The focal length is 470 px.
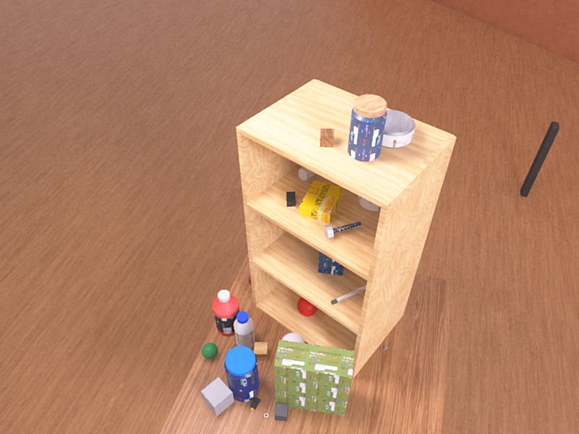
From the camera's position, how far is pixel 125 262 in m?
2.35

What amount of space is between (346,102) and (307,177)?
206 millimetres

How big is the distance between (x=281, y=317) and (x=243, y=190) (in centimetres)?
44.9

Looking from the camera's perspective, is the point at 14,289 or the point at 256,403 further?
the point at 14,289

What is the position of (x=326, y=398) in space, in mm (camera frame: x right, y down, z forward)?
(87, 423, 1095)

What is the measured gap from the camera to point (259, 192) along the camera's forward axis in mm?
1096

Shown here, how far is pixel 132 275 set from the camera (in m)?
2.30

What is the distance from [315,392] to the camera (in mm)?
1081

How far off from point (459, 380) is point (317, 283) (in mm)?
1090

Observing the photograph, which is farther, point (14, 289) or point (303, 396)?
point (14, 289)

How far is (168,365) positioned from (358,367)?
104.2cm

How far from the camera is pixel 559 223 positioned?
2539 millimetres

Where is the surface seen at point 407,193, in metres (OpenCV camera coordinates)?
(0.208, -0.042, 0.832)

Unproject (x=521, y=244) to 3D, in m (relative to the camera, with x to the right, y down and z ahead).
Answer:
(1.200, 0.140, 2.436)

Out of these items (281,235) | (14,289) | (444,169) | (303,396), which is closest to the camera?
(444,169)

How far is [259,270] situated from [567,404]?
142.5 cm

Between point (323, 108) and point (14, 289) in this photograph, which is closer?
point (323, 108)

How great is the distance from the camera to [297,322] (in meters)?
1.32

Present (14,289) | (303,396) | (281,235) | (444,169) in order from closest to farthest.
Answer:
(444,169) < (303,396) < (281,235) < (14,289)

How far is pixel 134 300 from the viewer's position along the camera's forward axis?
86.28 inches

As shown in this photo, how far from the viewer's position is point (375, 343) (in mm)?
1232

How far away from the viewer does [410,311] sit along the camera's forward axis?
53.48 inches

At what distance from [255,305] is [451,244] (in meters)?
1.43
